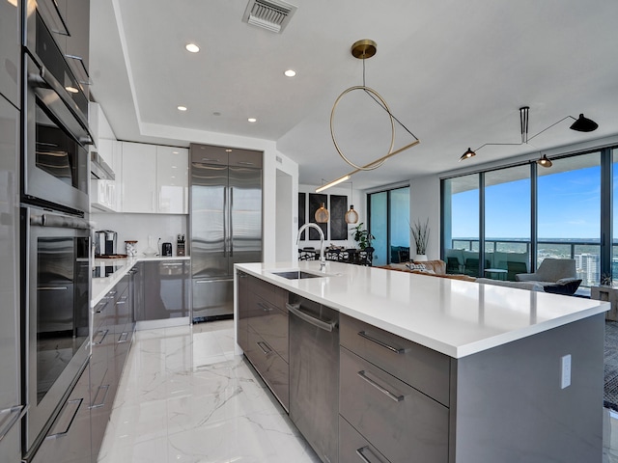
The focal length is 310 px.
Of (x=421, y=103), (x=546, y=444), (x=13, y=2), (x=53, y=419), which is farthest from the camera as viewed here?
(x=421, y=103)

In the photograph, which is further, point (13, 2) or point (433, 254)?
point (433, 254)

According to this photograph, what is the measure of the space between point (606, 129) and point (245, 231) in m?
5.48

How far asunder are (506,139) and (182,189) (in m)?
5.11

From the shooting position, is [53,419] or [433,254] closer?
[53,419]

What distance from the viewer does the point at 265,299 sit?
2.41 metres

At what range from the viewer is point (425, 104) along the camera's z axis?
376 cm

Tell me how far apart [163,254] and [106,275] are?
1908 mm

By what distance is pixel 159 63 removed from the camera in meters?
2.67

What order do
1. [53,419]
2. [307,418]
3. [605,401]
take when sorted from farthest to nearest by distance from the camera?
1. [605,401]
2. [307,418]
3. [53,419]

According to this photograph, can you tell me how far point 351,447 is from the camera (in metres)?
1.33

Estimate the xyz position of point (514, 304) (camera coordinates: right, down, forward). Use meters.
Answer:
(0.93, 0.33, 1.42)

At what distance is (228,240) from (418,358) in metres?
3.85

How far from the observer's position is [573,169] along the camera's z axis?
5.48 metres

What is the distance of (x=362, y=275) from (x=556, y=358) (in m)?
1.39

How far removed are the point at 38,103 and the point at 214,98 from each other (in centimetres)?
277

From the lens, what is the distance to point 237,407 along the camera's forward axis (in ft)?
7.43

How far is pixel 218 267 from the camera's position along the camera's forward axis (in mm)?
4484

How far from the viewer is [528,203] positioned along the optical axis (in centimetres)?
607

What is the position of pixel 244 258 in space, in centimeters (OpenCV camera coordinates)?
(-95, 41, 465)

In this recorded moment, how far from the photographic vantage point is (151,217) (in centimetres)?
464

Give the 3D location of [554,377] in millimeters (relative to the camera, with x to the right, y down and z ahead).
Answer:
(919, 547, 1178)

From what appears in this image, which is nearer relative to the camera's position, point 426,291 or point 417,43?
point 426,291
